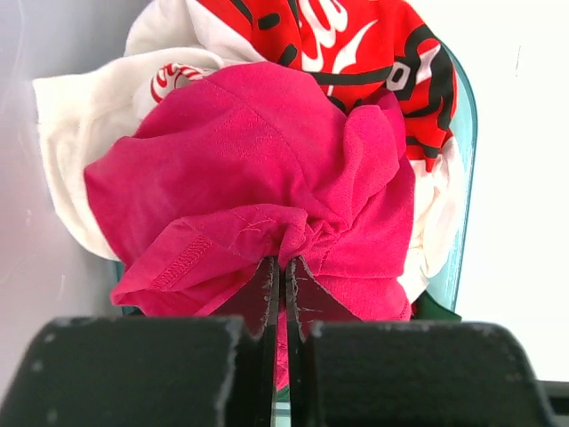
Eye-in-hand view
Tell me how far into the scene the crumpled crimson-red cotton t-shirt located at x=259, y=170 sits, measured from the camera.
Options: 306 mm | 142 mm | 31 mm | 66 mm
142 mm
How far away does the teal basket located at x=468, y=143 sit from the point where this was shot?
Options: 60 mm | 31 mm | 117 mm | 227 mm
227 mm
The spot at pixel x=135, y=60 closer than 250 mm to the lens?
Options: No | Yes
Yes
For this image, determine the depth of the spot at pixel x=259, y=282.
Options: 213 mm | 104 mm
104 mm
